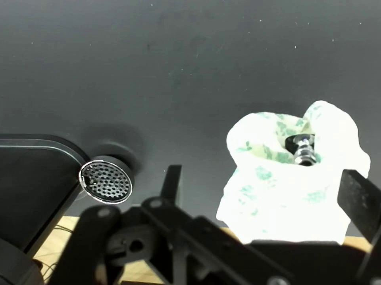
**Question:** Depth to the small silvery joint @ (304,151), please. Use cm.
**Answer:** approx. 21.1 centimetres

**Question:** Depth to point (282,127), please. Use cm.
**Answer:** approx. 27.0 centimetres

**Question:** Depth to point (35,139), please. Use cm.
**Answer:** approx. 51.3 centimetres

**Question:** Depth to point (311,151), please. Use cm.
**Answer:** approx. 21.3 centimetres

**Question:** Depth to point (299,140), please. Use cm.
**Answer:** approx. 23.2 centimetres

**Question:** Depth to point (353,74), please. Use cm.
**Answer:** approx. 37.8 centimetres

